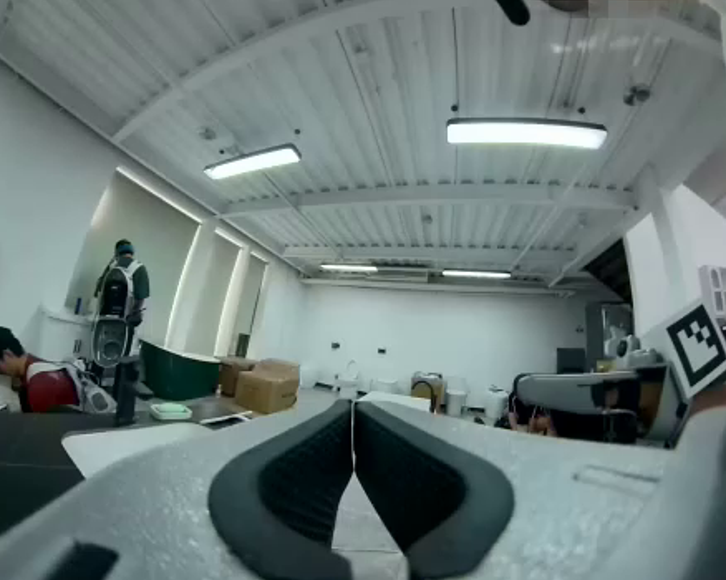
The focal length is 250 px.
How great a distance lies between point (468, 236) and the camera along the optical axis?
3.729m

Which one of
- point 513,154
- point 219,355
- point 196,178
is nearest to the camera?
point 513,154

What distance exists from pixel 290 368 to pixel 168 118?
3.549 metres

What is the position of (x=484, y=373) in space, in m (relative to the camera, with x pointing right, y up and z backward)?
(2.492, -1.726, -4.739)

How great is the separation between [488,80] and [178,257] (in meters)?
4.238

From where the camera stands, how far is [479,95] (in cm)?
149.5

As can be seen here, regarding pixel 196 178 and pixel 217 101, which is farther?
pixel 196 178

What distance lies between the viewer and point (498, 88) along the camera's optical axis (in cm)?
140.6

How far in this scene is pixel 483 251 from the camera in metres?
4.032

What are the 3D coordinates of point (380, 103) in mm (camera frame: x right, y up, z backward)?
(152, 1501, -1713)

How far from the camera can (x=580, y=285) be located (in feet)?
13.781

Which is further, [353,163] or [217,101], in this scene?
[353,163]

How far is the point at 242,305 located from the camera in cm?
453.6

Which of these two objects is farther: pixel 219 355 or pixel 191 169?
pixel 219 355

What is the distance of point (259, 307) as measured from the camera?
4910 millimetres

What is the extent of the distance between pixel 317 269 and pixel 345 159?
355.6 cm

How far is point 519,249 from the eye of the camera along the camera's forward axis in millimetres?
3847

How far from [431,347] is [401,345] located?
0.624 meters

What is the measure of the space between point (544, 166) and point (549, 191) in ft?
1.126

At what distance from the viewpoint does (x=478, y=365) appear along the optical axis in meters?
4.798

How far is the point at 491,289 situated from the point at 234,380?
496.2 cm

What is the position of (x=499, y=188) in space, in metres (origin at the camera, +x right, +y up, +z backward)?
(1.509, 1.104, -2.429)

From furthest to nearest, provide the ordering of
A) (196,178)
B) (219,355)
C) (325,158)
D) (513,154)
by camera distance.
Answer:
(219,355) > (196,178) > (325,158) > (513,154)
